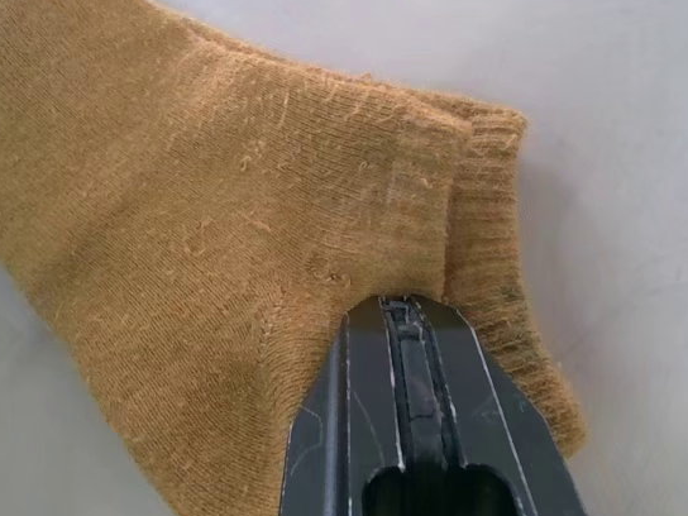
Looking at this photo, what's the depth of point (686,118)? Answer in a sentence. I'd say 108 mm.
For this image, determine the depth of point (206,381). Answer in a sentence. It's about 96 mm away.
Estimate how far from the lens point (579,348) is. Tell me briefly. Somewhere near 97 mm.
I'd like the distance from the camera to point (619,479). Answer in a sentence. The camera is 89 mm from point (619,479).
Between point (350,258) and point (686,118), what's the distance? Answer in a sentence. That's roughly 81 mm.
